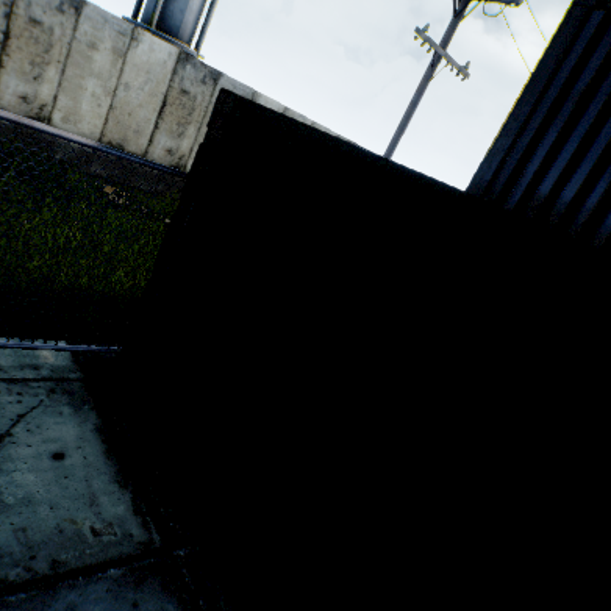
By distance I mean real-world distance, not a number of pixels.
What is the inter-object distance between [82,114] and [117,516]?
10.8 meters

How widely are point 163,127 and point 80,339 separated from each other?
8.89 m

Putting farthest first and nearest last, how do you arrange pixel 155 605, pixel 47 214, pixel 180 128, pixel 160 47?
pixel 180 128
pixel 160 47
pixel 47 214
pixel 155 605

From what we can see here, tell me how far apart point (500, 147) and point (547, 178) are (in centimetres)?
80

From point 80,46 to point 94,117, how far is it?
1571 mm

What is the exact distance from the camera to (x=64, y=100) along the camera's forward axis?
1118 centimetres

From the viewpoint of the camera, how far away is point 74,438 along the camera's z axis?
4034 millimetres

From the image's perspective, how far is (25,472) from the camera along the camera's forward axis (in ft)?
11.5

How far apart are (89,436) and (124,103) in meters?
10.3

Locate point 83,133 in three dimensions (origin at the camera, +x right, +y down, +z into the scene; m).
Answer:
(-5.44, -4.20, 11.79)

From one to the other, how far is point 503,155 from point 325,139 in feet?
14.5

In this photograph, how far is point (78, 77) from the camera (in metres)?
11.1

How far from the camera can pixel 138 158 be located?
4.29 meters

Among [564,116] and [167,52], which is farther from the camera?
[167,52]

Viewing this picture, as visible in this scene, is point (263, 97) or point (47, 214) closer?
point (47, 214)

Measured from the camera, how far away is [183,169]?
13.9 meters

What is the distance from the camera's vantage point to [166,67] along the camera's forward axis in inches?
480

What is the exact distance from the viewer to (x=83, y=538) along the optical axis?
327 centimetres

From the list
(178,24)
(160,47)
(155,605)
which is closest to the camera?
(155,605)

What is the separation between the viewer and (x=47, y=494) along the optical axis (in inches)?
135

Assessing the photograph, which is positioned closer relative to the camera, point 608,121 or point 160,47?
point 608,121

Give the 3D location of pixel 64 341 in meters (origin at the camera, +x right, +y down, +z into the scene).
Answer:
(-2.60, 0.38, 5.21)

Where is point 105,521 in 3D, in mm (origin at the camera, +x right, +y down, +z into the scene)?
(-1430, 1520, 3474)
